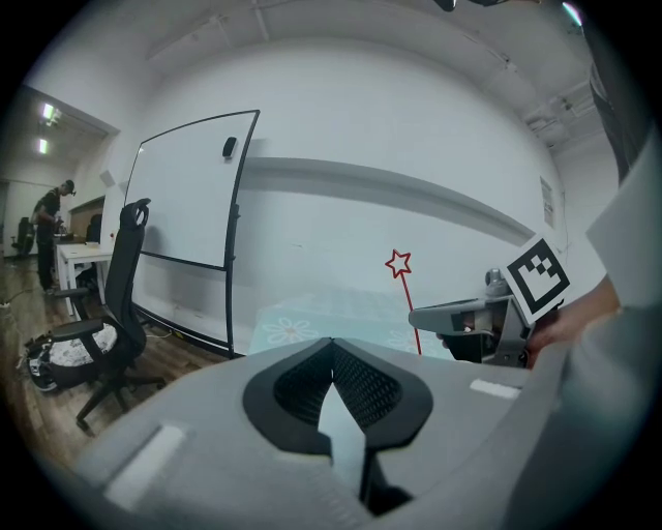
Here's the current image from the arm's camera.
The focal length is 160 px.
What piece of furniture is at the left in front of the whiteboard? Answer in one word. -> Chair
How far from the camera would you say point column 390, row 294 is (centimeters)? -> 99.5 centimeters
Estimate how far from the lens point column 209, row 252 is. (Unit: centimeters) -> 68.3 centimeters
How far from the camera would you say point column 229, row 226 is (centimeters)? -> 67.5 centimeters
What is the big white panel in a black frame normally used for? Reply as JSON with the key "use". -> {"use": "writing and drawing with erasable markers"}
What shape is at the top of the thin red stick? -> It is a five-pointed star outline.
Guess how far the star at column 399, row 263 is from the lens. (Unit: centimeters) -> 101.0 centimeters
